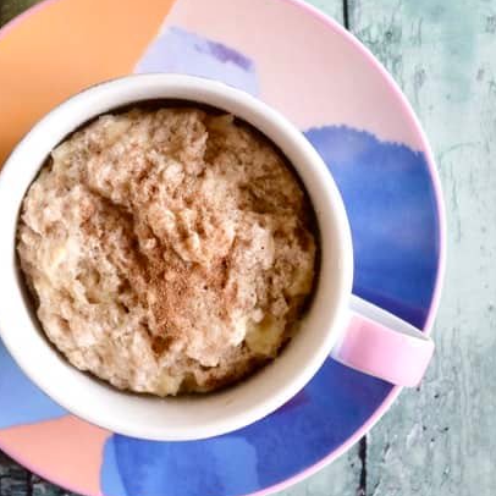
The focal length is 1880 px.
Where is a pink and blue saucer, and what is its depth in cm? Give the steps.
Position in the image: (236, 58)
Endpoints: (9, 453), (309, 6)
Apparent size = sqrt((309 - 9)^2 + (453 - 6)^2) = 538 px
True size: about 14.6 cm
Distance from the camera = focal length * true size / apparent size = 1880 * 14.6 / 538 = 51.0 cm
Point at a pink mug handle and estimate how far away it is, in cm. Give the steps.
Position in the image: (384, 345)
Endpoints: (347, 324), (426, 368)
Apparent size = sqrt((426 - 347)^2 + (368 - 324)^2) = 90 px
True size: about 2.2 cm
Distance from the camera = focal length * true size / apparent size = 1880 * 2.2 / 90 = 46.0 cm
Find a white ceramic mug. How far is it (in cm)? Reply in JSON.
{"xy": [265, 385], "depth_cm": 46.8}
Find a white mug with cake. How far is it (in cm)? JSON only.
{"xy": [177, 260], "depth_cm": 46.8}
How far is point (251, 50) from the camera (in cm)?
51.0
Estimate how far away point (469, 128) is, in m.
0.542
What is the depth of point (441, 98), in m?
0.541
